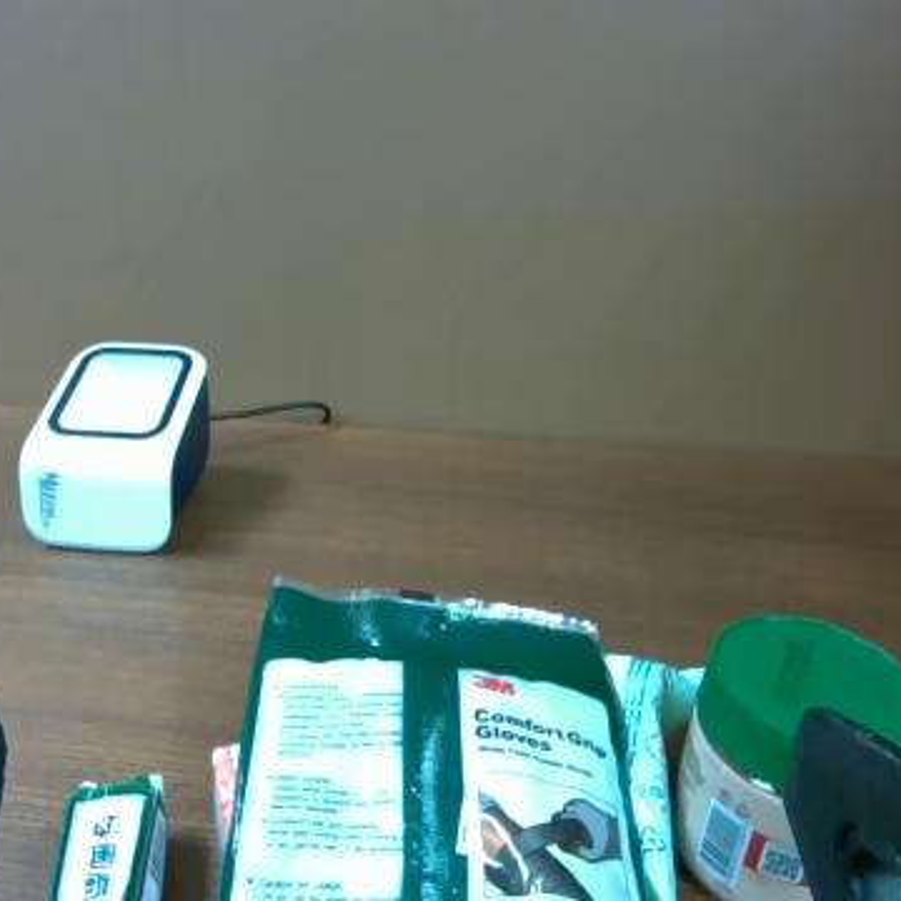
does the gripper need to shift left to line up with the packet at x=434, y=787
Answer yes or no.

no

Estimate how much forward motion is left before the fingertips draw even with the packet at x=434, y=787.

roughly 117 mm

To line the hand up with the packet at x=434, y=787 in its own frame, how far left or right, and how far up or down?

12 mm to the right, then 133 mm down

